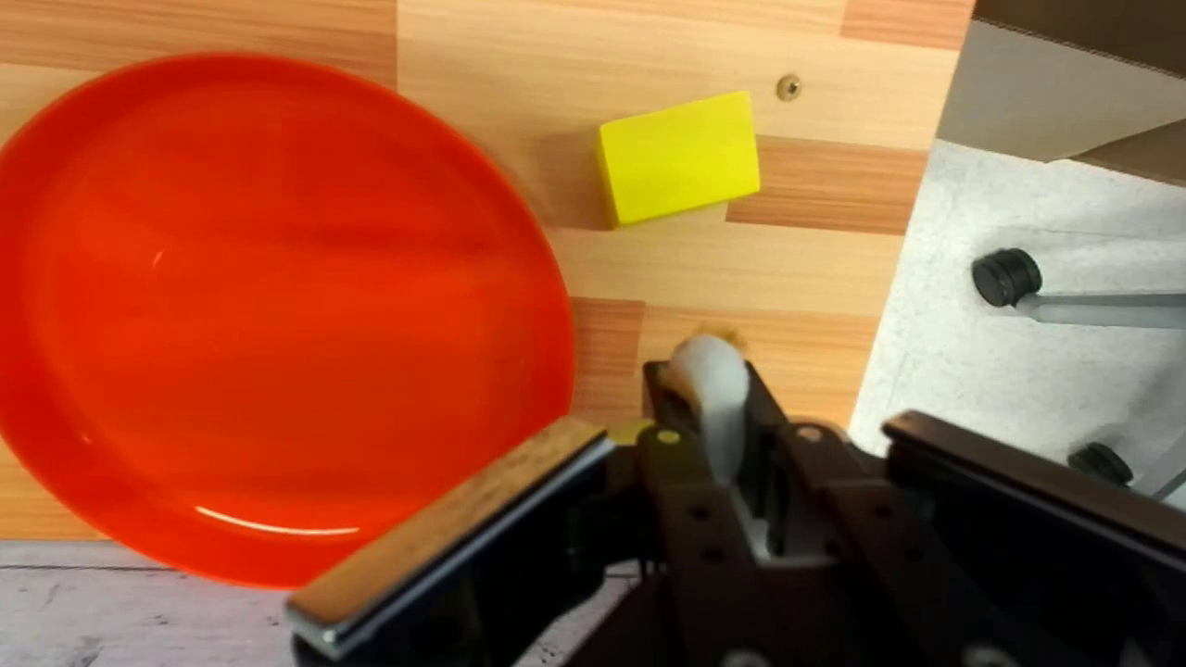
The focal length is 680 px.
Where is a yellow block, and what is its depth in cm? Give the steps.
Location: (677, 154)
Endpoints: (604, 176), (755, 140)
Size in the image = sqrt((755 - 604)^2 + (176 - 140)^2) = 155 px
Actual size ≈ 4.1 cm
Distance = focal length * actual size / size in the image = 680 * 4.1 / 155 = 18.0 cm
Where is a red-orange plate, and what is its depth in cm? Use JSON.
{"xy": [285, 330], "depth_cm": 22.5}
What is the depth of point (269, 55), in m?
0.180
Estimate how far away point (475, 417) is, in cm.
24.1
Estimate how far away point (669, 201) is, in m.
0.186
